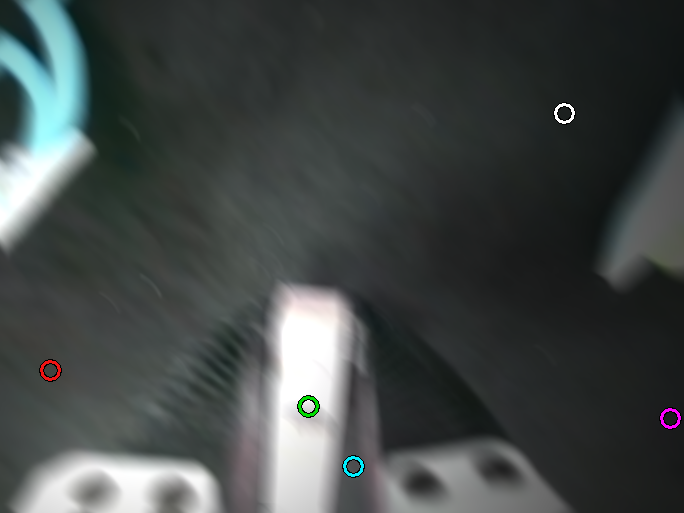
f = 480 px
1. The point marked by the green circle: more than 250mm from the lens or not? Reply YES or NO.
NO
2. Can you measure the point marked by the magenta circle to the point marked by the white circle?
Just about 108mm.
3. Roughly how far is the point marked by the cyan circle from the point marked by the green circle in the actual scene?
Roughly 58mm in a straight line.
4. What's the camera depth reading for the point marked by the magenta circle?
Approximately 153mm.
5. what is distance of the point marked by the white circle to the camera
Roughly 112mm.
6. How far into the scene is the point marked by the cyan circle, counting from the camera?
173mm from the camera.
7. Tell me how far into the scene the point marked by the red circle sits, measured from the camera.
Its depth is about 161mm.
